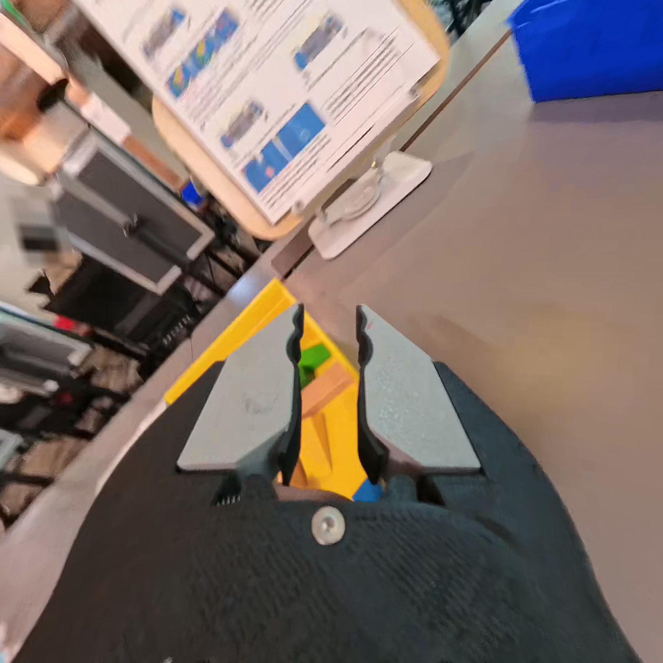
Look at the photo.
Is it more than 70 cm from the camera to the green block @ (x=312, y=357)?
no

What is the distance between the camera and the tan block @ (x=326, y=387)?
around 31.8 cm

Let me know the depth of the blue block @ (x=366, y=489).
around 23.9 cm

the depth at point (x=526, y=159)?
around 33.5 cm

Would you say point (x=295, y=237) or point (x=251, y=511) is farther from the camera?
point (x=295, y=237)

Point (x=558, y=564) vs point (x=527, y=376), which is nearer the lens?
point (x=558, y=564)

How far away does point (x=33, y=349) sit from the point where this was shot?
around 72.3 cm

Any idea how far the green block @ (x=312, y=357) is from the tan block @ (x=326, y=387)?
around 5.5 cm

